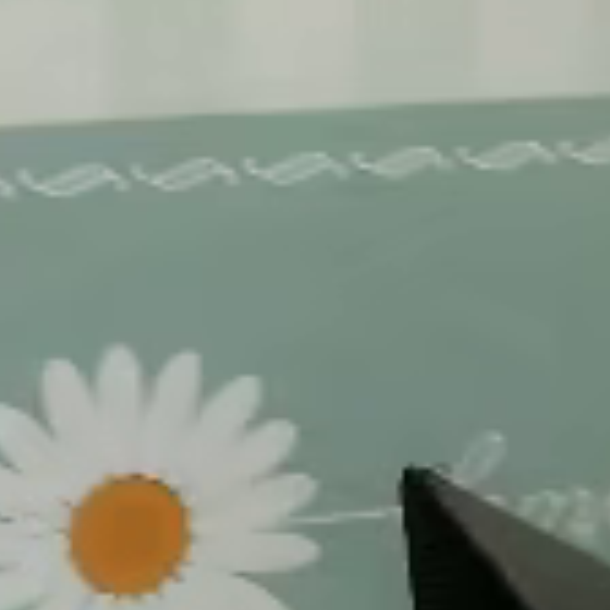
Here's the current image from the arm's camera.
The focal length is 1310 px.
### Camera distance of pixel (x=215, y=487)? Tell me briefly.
0.409 m or so.

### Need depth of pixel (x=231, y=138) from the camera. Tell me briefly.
Pixel (x=231, y=138) sits about 0.408 m away.

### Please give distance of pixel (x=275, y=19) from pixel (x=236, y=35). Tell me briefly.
Looks like 0.013 m.

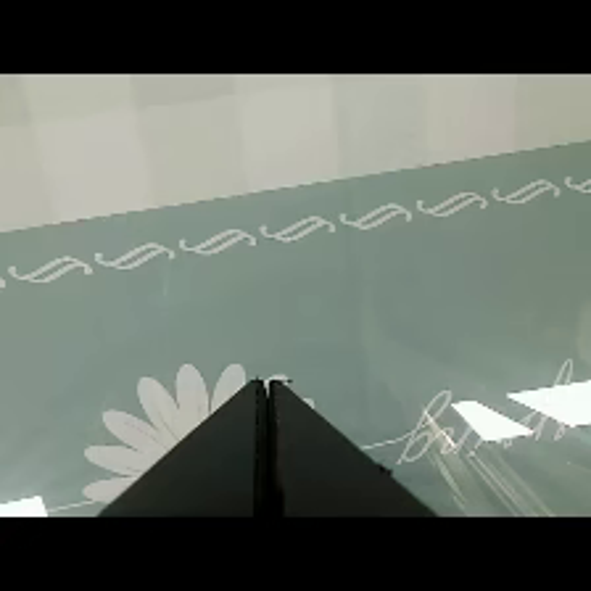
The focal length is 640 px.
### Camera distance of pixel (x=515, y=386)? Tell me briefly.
0.320 m or so.

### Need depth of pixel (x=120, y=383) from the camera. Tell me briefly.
Pixel (x=120, y=383) sits about 0.285 m away.

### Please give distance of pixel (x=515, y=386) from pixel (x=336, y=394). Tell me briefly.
Looks like 0.093 m.

